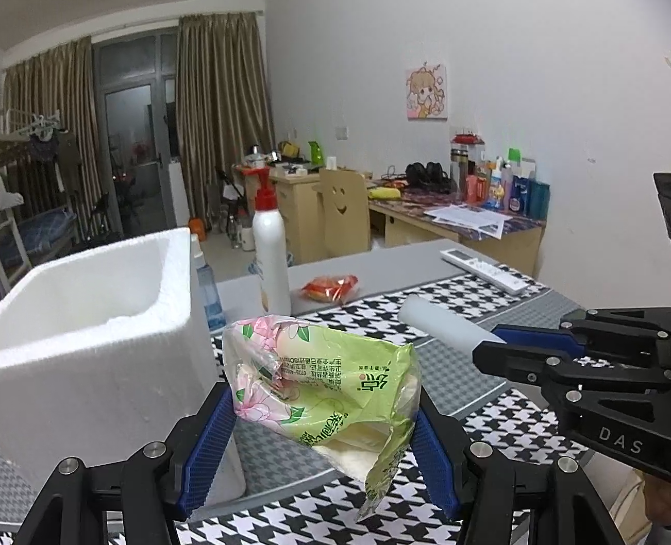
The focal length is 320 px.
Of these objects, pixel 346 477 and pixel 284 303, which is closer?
pixel 346 477

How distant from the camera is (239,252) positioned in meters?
2.808

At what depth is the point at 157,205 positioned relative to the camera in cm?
338.6

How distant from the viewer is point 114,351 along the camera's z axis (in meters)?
0.109

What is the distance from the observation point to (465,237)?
0.794 m

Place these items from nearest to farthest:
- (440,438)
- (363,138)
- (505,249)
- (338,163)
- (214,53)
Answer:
(440,438) < (505,249) < (363,138) < (338,163) < (214,53)

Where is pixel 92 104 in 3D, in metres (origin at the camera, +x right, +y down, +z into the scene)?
(-2.644, -1.996, 2.398)

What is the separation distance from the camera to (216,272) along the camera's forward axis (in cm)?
242.3

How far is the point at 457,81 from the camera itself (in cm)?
124.3

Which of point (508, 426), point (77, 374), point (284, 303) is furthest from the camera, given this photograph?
point (284, 303)

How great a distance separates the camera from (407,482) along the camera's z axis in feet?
0.661

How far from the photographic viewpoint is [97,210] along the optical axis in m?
2.069

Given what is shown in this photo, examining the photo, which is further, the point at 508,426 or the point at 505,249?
the point at 505,249

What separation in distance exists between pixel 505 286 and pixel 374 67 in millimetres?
1832

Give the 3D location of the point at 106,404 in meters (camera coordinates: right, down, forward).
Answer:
(-0.111, 0.061, 0.115)

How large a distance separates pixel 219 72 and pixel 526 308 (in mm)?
3871

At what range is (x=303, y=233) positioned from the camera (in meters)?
1.933

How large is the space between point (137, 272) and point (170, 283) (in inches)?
4.87

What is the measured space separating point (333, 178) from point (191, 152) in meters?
2.718

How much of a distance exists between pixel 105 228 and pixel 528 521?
3640 millimetres

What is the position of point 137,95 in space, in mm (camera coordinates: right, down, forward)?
(-2259, -2181, 2781)

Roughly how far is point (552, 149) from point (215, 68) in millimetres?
3546
